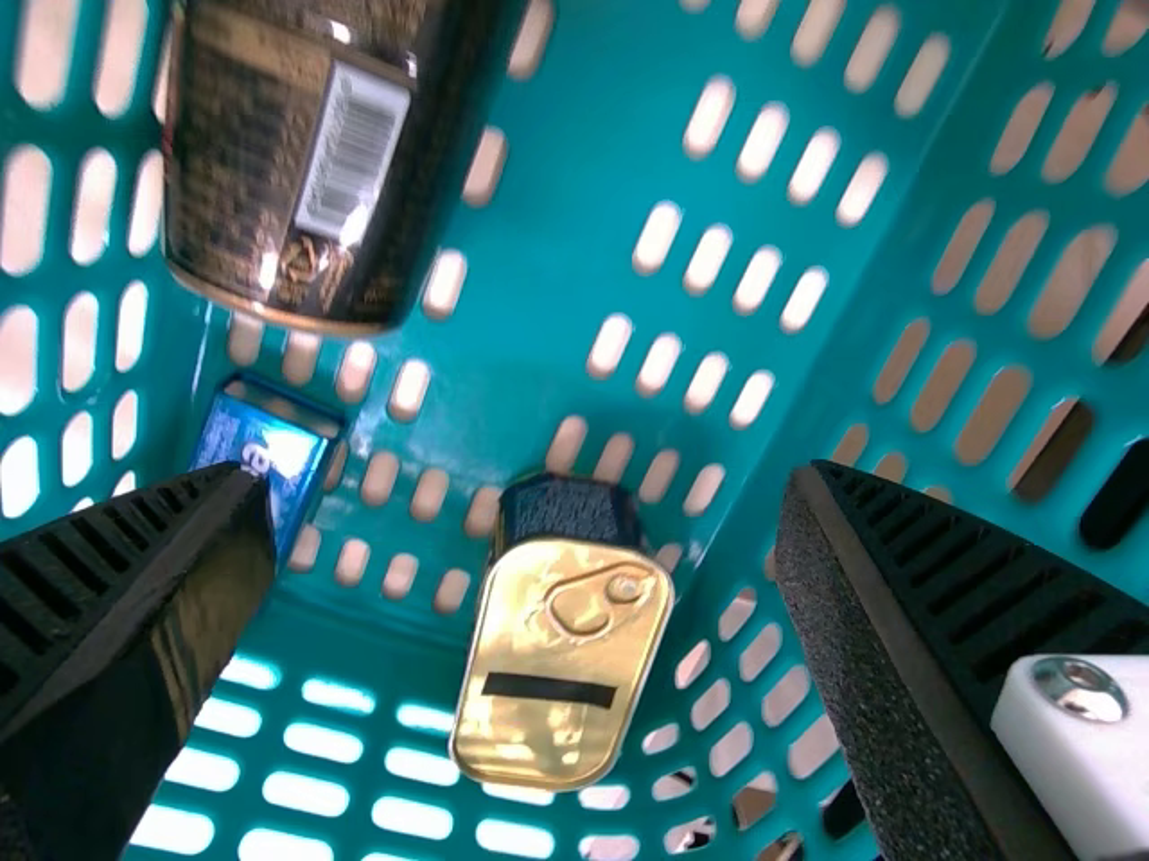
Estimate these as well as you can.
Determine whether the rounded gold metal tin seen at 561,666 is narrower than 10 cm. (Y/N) Y
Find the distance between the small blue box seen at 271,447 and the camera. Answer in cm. 21.4
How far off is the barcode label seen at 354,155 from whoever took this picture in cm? 14.2
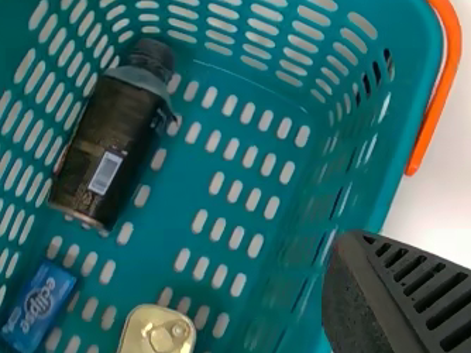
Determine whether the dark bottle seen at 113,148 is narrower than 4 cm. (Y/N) N
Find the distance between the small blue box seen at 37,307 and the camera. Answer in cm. 46.5
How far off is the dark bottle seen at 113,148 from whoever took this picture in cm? 43.9
